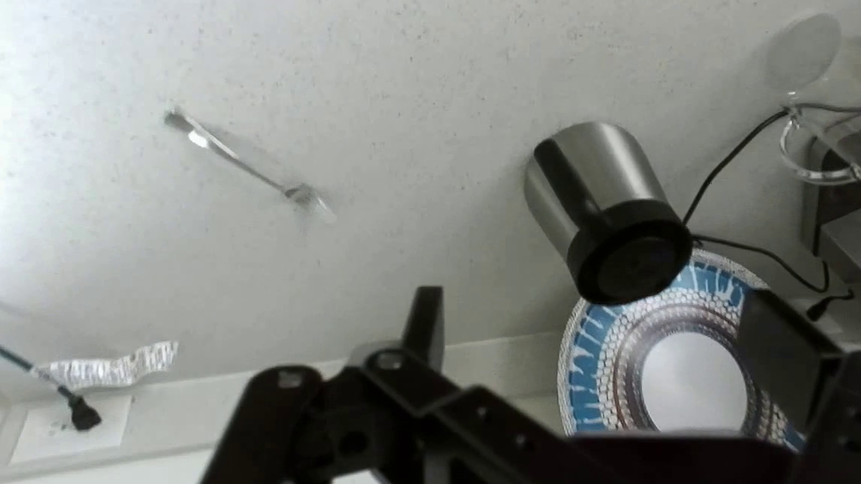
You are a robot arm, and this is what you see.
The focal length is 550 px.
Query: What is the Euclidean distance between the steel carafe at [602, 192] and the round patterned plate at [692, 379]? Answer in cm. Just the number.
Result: 39.8
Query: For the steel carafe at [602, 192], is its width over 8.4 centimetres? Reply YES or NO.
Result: YES.
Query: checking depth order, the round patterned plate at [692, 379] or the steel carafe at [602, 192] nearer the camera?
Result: steel carafe
